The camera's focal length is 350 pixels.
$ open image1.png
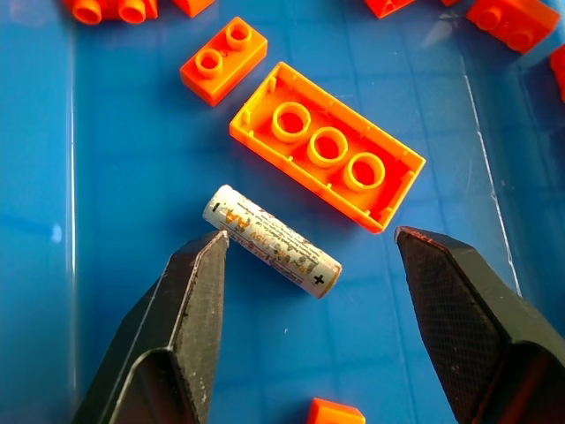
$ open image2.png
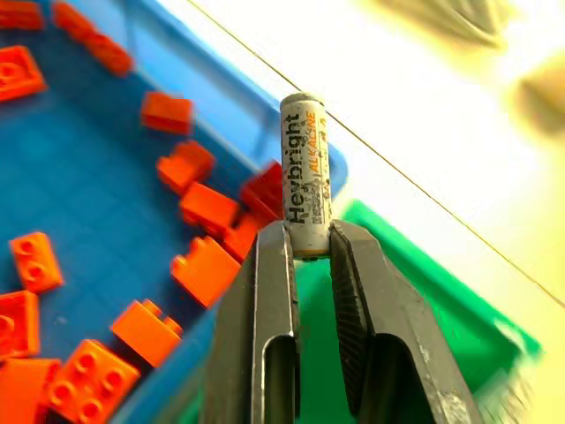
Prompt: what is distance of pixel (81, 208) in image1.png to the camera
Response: approximately 121mm

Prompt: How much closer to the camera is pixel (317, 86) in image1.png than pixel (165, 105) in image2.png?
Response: 108mm

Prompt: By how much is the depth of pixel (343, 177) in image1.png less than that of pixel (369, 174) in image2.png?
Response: 146mm

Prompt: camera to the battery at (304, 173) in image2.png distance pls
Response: approximately 99mm

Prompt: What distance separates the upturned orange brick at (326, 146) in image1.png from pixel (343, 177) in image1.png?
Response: approximately 14mm

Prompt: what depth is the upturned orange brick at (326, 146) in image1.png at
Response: approximately 127mm

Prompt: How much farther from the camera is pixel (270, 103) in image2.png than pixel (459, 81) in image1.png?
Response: 57mm

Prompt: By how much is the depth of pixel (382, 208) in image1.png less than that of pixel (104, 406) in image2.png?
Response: 34mm

